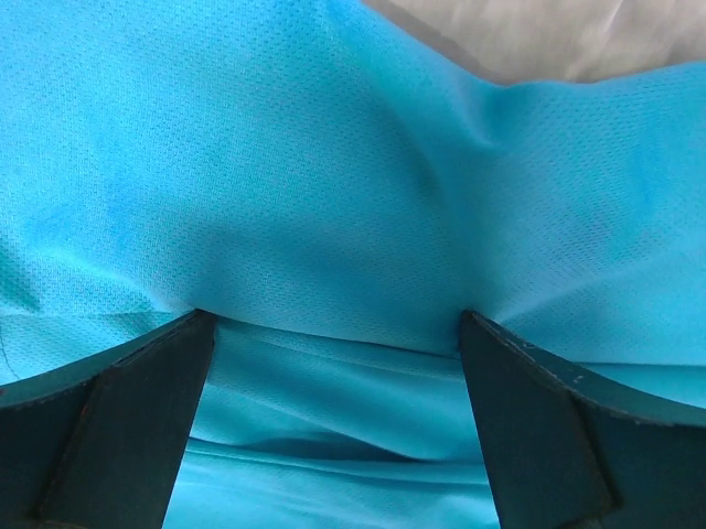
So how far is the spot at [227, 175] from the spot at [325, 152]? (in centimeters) Roughly 2.8 cm in a straight line.
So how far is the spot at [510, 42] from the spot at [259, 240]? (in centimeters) Roughly 8.4 cm in a straight line.
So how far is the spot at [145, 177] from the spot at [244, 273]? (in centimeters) Roughly 3.8 cm in a straight line.
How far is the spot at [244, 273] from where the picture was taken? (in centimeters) Around 13.1 cm.
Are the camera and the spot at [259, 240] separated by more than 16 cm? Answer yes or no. No
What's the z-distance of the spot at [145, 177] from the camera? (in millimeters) The camera is 118 mm from the spot at [145, 177].
